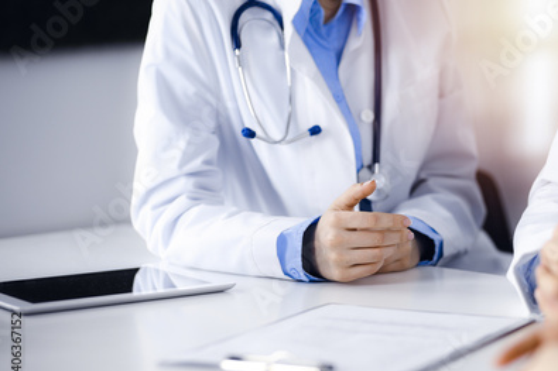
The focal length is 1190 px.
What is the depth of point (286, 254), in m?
1.56
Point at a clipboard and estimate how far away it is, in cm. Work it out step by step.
Position in the image: (352, 343)
Edge pixels: (163, 363), (533, 320)
Span in pixels = sqrt((533 - 163)^2 + (363 - 320)^2) = 372 px
Real span: about 36.0 cm
Distance = focal length * real span / span in pixels = 1190 * 36.0 / 372 = 115.2 cm
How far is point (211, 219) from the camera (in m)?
1.68
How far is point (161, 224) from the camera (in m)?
1.72
